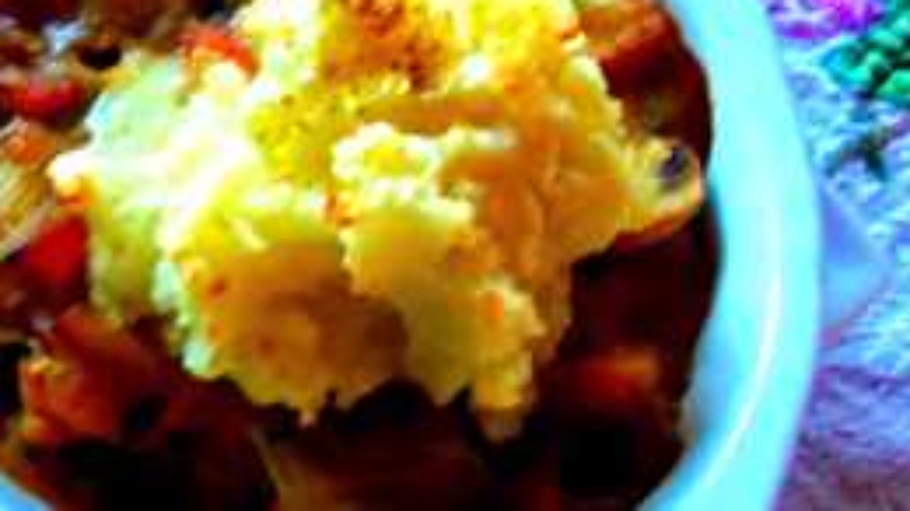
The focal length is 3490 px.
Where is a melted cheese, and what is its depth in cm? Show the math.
Position in the image: (365, 180)
Edges: (92, 229), (666, 145)
Size in the image = √((666 - 92)² + (229 - 145)²) = 580 px
Physical size ≈ 8.3 cm
Distance = focal length · physical size / size in the image = 3490 · 8.3 / 580 = 49.9 cm
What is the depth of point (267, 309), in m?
0.492
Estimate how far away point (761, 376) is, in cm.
51.3
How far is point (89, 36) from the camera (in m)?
0.546
